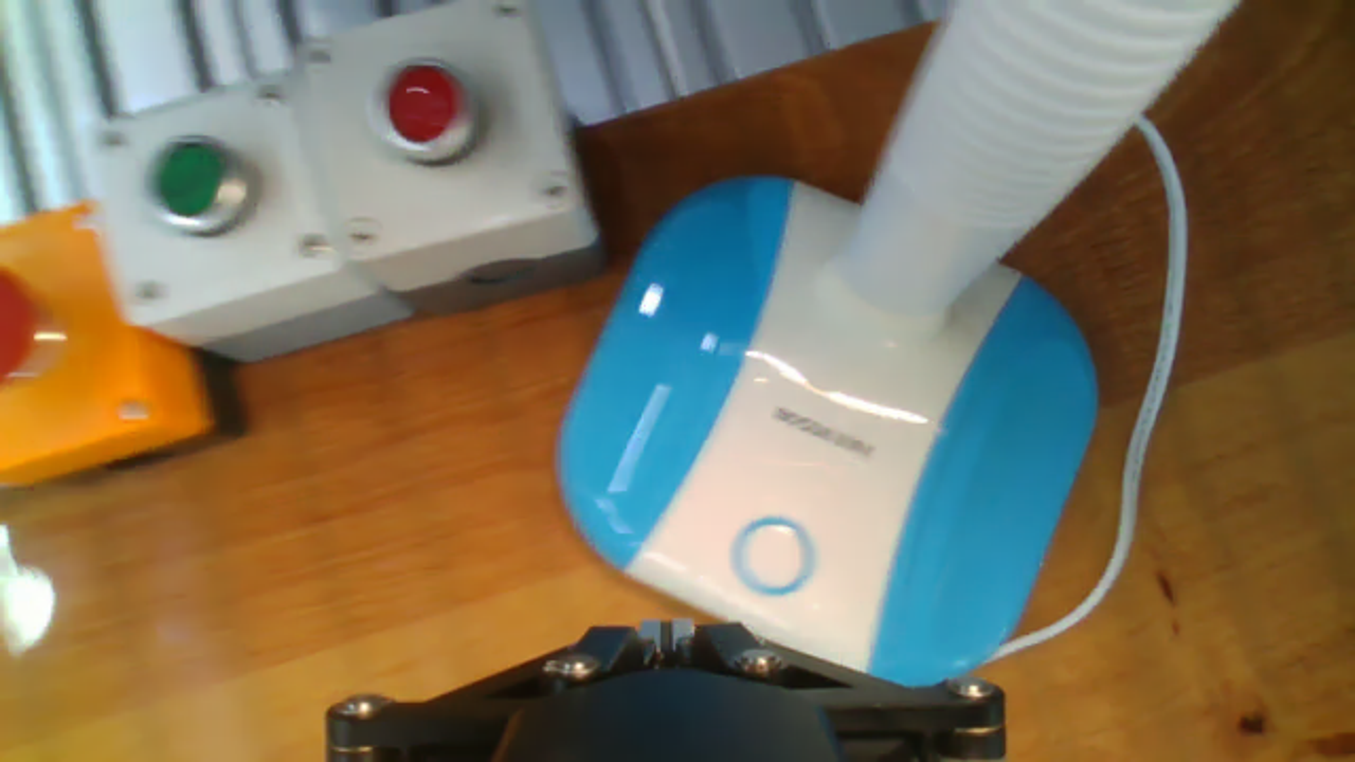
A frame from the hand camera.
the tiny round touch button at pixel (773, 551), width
~30 mm.

